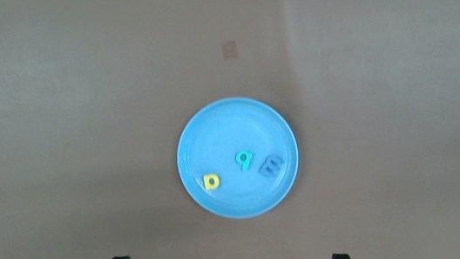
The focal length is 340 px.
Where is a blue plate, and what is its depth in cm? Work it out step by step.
Location: (237, 146)
Edges: (178, 157), (298, 157)
Size in the image = 298 − 178 = 120 px
Physical size ≈ 19.7 cm
Depth = focal length × physical size / size in the image = 340 × 19.7 / 120 = 55.8 cm
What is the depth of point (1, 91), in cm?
56.5
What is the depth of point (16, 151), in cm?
57.4
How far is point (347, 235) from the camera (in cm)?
58.5
